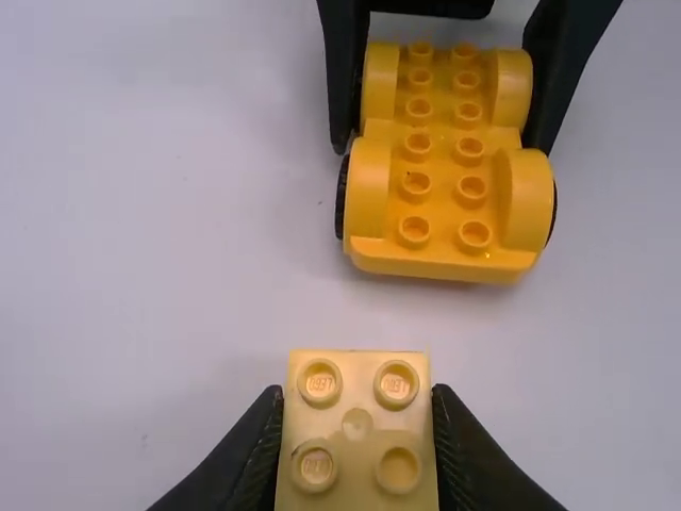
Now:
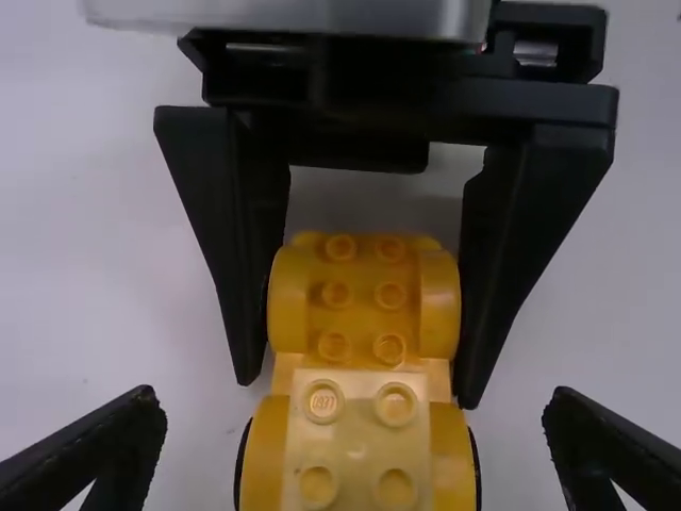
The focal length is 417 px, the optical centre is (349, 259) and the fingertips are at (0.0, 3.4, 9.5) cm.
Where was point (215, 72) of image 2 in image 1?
out of view
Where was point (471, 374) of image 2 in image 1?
[541, 128]
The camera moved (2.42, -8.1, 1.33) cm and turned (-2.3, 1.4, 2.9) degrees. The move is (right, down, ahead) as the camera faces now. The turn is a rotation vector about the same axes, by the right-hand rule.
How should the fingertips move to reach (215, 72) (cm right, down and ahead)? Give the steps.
Match in image 1: out of view, so can't triangulate
Depth by eye ≈ 9.6 cm
Right of the camera = (x - centre x) × depth / focal length = (215 - 349) × 9.6 / 417 = -3.1 cm
Down from the camera = (y - centre y) × depth / focal length = (72 - 259) × 9.6 / 417 = -4.3 cm
Offset = (right, down, depth) - fingertips = (-3.1, -4.3, 9.6) - (0.0, 3.4, 9.5) = (-3.1, -7.7, 0.1) cm
Would closing now pinch that exact spot? no
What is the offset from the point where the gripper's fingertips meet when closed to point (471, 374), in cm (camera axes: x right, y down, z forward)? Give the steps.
Match in image 1: (541, 128)
Lens distortion: small
Without the rotation = (541, 128) rotated by (2.3, -1.4, -2.9) degrees = (524, 102)
Shift in y = 102 - 374 = -272 px
Pixels from centre = 102 - 259 = -157 px
Depth = (focal length × move down - pixels from centre × move ahead) / shift = (417 × (-8.1) - (-157) × 1.33) / (-272) = (-3377.7 - (-208.81)) / (-272) = -3168.89 / (-272) = 11.7 cm
Right of the camera = (x - centre x) × depth / focal length = (471 - 349) × 11.7 / 417 = 3.4 cm
Down from the camera = (y - centre y) × depth / focal length = (374 - 259) × 11.7 / 417 = 3.2 cm
Offset = (right, down, depth) - fingertips = (3.4, 3.2, 11.7) - (0.0, 3.4, 9.5) = (3.4, -0.2, 2.2) cm
Would closing now pinch that exact spot? no
